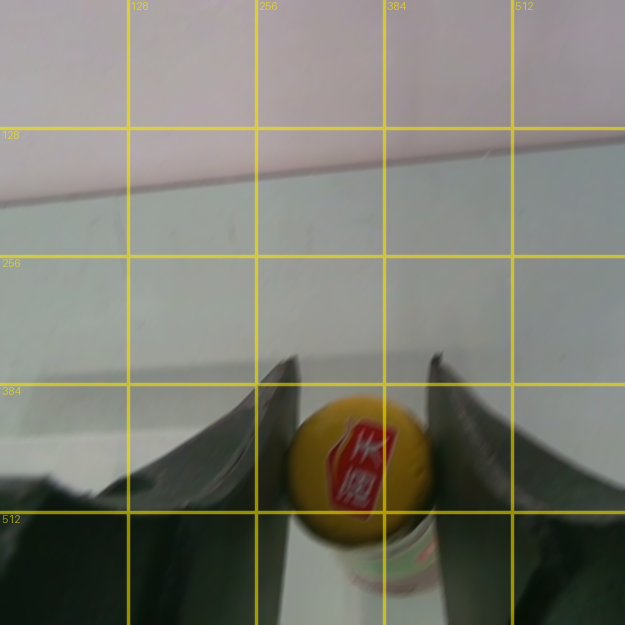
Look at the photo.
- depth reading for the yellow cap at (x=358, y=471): 117 millimeters.
